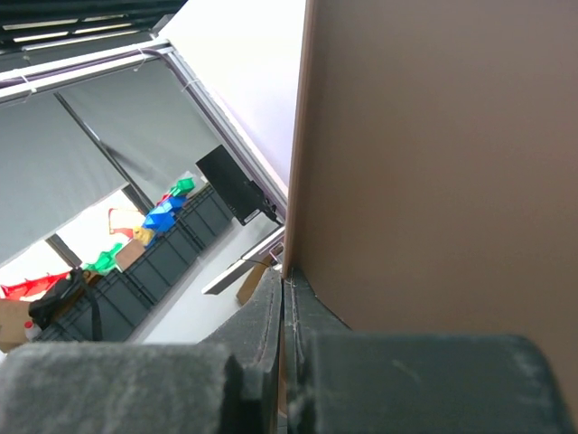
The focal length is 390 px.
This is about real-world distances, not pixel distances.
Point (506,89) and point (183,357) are 0.155 m apart.
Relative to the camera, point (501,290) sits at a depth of 0.155 m.
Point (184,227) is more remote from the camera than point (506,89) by 2.946 m.
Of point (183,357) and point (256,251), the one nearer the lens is point (183,357).
